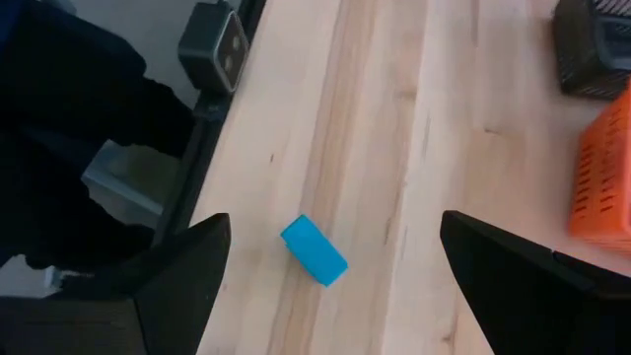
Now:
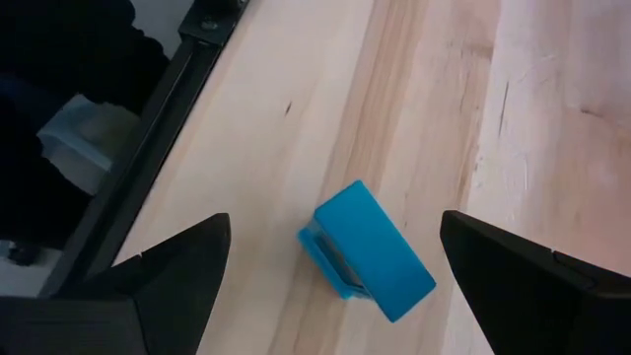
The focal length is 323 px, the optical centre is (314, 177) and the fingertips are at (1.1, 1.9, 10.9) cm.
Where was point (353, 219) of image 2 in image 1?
[304, 237]
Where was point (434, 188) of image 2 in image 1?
[377, 202]
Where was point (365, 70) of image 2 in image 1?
[322, 124]
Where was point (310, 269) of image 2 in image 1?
[296, 268]
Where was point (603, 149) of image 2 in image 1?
[500, 157]
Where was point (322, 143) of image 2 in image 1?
[297, 180]
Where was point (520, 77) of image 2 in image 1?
[437, 112]
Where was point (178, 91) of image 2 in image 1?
[199, 151]
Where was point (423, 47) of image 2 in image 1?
[364, 100]
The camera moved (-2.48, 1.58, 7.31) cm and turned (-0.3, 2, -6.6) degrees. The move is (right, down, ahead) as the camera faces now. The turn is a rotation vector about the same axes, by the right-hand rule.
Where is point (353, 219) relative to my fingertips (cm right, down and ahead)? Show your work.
In image 1: (304, 237)
Lens distortion: small
Without the rotation = (304, 237) rotated by (0.3, -2, 6.6) degrees = (286, 233)
Shift in x = 286 − 353 = -67 px
Pixels from centre = 286 − 314 = -28 px
Depth = (focal length × move right − pixels from centre × move ahead) / shift = (323 × (-2.48) − (-28) × 7.31) / (-67) = (-801.04 − (-204.68)) / (-67) = -596.36 / (-67) = 8.9 cm
Right of the camera = (x − centre x) × depth / focal length = (353 − 314) × 8.9 / 323 = 1.1 cm
Down from the camera = (y − centre y) × depth / focal length = (219 − 177) × 8.9 / 323 = 1.2 cm
Offset = (right, down, depth) − fingertips = (1.1, 1.2, 8.9) − (1.1, 1.9, 10.9) = (0.0, -0.7, -2.0) cm
Between the fingers? maybe
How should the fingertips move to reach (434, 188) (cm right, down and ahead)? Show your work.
In image 1: (377, 202)
Lens distortion: small
Without the rotation = (377, 202) rotated by (0.3, -2, 6.6) degrees = (362, 207)
Shift in x = 362 − 434 = -72 px
Pixels from centre = 362 − 314 = 48 px
Depth = (focal length × move right − pixels from centre × move ahead) / shift = (323 × (-2.48) − 48 × 7.31) / (-72) = (-801.04 − 350.88) / (-72) = -1151.92 / (-72) = 16.0 cm
Right of the camera = (x − centre x) × depth / focal length = (434 − 314) × 16.0 / 323 = 5.9 cm
Down from the camera = (y − centre y) × depth / focal length = (188 − 177) × 16.0 / 323 = 0.5 cm
Offset = (right, down, depth) − fingertips = (5.9, 0.5, 16.0) − (1.1, 1.9, 10.9) = (4.8, -1.4, 5.1) cm
Between the fingers? no
